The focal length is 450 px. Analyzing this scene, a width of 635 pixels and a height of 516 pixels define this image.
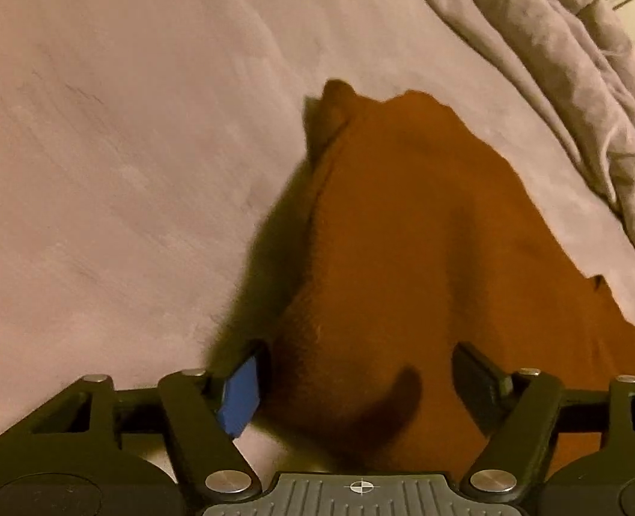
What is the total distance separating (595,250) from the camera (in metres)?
0.454

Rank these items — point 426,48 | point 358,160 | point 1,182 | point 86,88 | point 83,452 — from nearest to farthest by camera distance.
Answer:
point 83,452 → point 1,182 → point 86,88 → point 358,160 → point 426,48

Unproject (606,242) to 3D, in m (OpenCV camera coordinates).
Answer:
(0.373, -0.018, 0.498)

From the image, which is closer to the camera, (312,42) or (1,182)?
(1,182)

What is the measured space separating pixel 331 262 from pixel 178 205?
0.206ft

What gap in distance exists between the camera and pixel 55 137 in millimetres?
138

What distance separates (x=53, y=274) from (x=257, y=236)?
0.273 feet

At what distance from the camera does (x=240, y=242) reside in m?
0.174

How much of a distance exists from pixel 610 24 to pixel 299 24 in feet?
2.224

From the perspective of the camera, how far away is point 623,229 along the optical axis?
589 millimetres

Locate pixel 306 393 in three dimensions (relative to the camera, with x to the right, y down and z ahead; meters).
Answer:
(-0.004, 0.041, 0.131)

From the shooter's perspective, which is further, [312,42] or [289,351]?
[312,42]

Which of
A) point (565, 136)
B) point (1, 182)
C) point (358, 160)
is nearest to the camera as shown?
point (1, 182)

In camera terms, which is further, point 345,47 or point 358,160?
point 345,47

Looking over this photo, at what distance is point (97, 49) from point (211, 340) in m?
0.129

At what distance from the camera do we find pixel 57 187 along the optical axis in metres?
0.134

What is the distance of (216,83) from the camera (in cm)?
19.6

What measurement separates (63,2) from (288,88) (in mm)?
126

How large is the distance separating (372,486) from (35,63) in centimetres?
18.1

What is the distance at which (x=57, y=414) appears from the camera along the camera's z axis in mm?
80

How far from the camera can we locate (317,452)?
6.07 inches

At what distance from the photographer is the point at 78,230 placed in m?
0.135

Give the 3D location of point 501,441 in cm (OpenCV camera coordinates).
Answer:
(3.2, 3.3, 7.0)
